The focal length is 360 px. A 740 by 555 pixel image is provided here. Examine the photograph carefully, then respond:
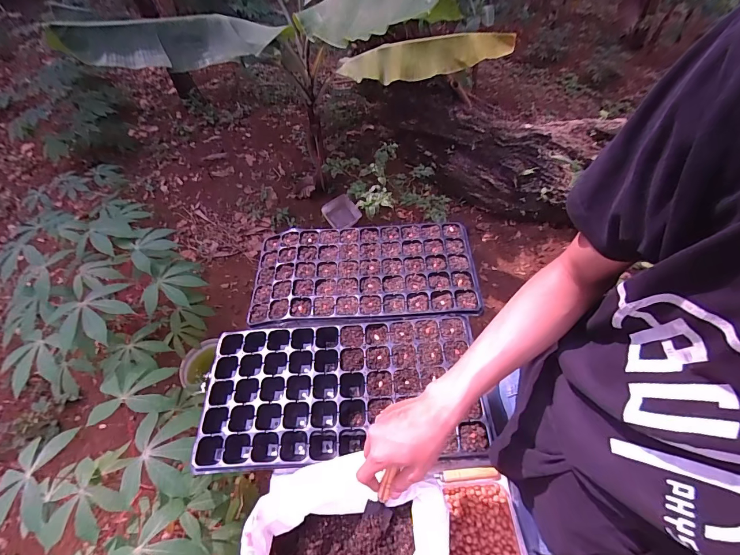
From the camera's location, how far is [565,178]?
1.994m

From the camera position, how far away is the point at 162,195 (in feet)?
6.746

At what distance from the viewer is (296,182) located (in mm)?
2140

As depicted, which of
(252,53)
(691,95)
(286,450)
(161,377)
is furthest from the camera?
(252,53)

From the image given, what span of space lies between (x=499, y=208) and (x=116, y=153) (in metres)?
2.439

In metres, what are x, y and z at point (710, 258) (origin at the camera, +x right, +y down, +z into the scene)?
(0.221, -0.012, 0.236)

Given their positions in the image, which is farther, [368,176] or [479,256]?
[479,256]

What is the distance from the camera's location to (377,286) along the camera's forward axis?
0.821m

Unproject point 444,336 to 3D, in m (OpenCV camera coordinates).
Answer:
(0.151, 0.120, 0.736)

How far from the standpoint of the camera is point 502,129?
6.953 feet

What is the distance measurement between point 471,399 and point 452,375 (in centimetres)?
3.7

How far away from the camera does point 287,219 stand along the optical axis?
1.967 meters

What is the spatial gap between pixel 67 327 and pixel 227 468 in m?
0.643

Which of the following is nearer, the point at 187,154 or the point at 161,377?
the point at 161,377

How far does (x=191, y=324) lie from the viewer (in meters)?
1.258

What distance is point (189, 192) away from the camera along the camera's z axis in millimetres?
2129

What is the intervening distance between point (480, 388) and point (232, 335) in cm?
56.0

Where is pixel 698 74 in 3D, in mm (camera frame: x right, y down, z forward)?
(199, -123, 220)

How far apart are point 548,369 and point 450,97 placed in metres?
2.117

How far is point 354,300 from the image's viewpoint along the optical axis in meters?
0.798

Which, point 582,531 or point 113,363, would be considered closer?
point 582,531

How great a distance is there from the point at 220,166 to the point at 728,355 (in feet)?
8.117

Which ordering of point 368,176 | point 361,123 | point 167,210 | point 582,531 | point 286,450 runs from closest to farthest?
point 582,531 < point 286,450 < point 368,176 < point 167,210 < point 361,123
